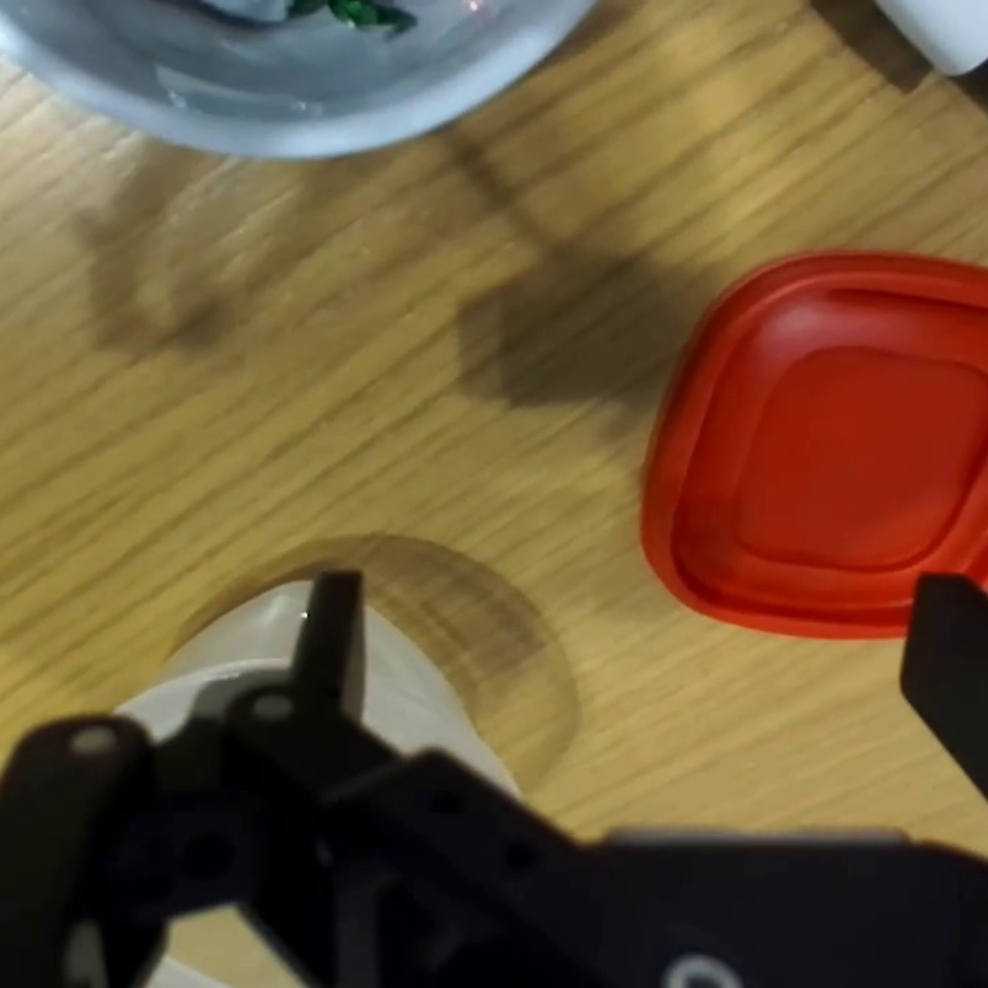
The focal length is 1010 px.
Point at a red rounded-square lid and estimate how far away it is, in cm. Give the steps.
Location: (863, 445)
Opposite edges: (821, 637), (911, 253)
Size in the image = √((911 − 821)² + (637 − 253)²) = 394 px
Real size ≈ 11.3 cm
Distance from the camera = focal length × real size ÷ size in the image = 1010 × 11.3 ÷ 394 = 29.0 cm
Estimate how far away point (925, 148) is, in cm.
24.4
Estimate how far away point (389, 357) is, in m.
0.26
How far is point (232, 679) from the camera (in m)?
0.23
